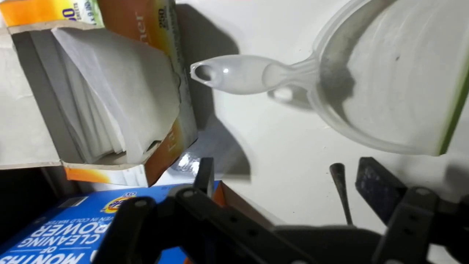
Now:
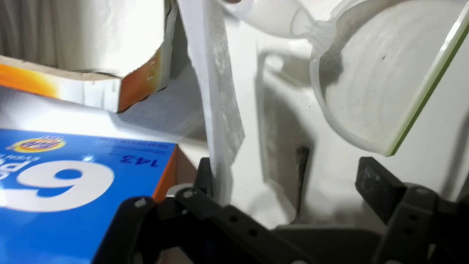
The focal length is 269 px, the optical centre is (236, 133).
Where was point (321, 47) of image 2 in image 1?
[306, 83]
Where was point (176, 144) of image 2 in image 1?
[220, 181]
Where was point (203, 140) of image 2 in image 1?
[243, 173]
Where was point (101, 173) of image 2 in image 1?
hidden
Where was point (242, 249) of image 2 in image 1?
on the gripper
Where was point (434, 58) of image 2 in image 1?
[464, 41]
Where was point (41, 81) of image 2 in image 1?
[98, 174]
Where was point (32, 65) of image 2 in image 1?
[89, 165]
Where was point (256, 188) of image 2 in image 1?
[301, 208]
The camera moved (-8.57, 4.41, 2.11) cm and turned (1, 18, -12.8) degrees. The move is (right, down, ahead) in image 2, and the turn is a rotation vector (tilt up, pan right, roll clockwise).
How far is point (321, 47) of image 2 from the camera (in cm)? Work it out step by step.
Match in image 1: (306, 83)
Lens distortion: small
Corrected for the turn = (306, 83) rotated by (-1, -18, 12.8) degrees = (229, 96)
Parallax in x = 229 - 321 = -92 px
Pixels from centre = 229 - 236 = -7 px
Depth = (focal length * move right - pixels from centre * move ahead) / parallax = (269 * (-8.57) - (-7) * 2.11) / (-92) = (-2305.33 - (-14.77)) / (-92) = -2290.56 / (-92) = 24.9 cm
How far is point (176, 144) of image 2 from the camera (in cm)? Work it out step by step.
Match in image 1: (220, 181)
Lens distortion: small
Corrected for the turn = (220, 181) rotated by (-1, -18, 12.8) degrees = (119, 175)
Parallax in x = 119 - 176 = -57 px
Pixels from centre = 119 - 236 = -117 px
Depth = (focal length * move right - pixels from centre * move ahead) / parallax = (269 * (-8.57) - (-117) * 2.11) / (-57) = (-2305.33 - (-246.87)) / (-57) = -2058.46 / (-57) = 36.1 cm
